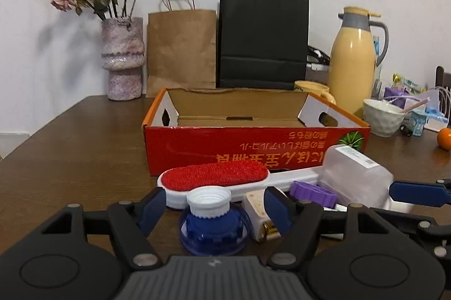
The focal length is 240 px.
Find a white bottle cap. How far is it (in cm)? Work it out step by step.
Position in the image: (209, 202)
Endpoints: (187, 202), (229, 202)
Span in pixels = 229 - 187 = 42 px
Real span ~ 3.9 cm
Depth = focal length * real span / span in pixels = 240 * 3.9 / 42 = 22.3 cm
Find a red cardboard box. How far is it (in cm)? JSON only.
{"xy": [282, 129], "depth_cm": 28.9}
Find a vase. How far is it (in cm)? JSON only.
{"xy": [122, 54], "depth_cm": 57.9}
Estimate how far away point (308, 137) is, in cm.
29.8
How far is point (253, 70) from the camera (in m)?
0.634
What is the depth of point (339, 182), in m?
0.238
